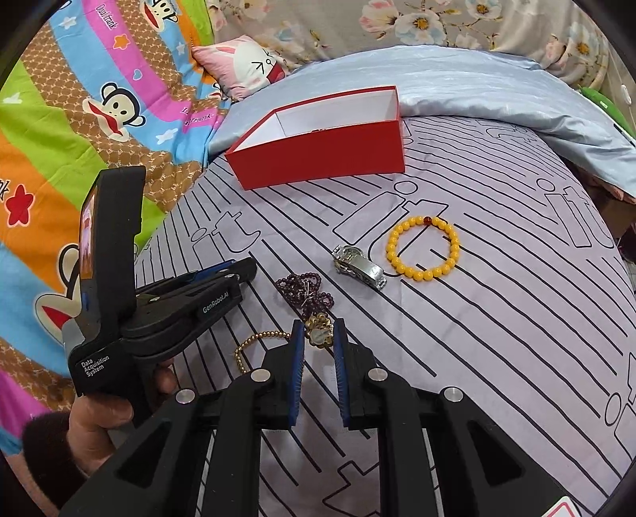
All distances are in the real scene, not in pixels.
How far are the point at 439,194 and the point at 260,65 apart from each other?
1.025 metres

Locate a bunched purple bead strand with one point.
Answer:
(306, 286)

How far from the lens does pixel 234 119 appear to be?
560mm

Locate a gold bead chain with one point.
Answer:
(258,342)

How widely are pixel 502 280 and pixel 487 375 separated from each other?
0.072 meters

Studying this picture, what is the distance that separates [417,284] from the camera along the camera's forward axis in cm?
17.3

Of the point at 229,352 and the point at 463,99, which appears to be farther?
the point at 463,99

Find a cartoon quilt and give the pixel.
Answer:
(80, 119)

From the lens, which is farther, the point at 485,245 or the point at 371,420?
the point at 485,245

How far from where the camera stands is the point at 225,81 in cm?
72.4

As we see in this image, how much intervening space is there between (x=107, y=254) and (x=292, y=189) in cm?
23.9

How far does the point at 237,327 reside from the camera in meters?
0.198

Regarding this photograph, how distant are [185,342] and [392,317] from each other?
131 mm

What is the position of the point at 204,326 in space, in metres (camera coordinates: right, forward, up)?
(-0.062, 0.121, -0.032)

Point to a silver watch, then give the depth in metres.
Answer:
(360, 264), 0.179 metres

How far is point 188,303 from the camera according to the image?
0.112 metres

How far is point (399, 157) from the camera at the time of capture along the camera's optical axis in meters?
0.241

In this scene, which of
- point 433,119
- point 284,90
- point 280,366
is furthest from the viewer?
point 284,90

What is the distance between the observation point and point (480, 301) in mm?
146

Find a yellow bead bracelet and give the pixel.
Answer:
[423,248]

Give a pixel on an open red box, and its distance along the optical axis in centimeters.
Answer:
(322, 159), 26.8 centimeters

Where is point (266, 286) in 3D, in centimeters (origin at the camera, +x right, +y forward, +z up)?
(-4.7, 21.5, -1.7)

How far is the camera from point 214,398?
0.228 ft
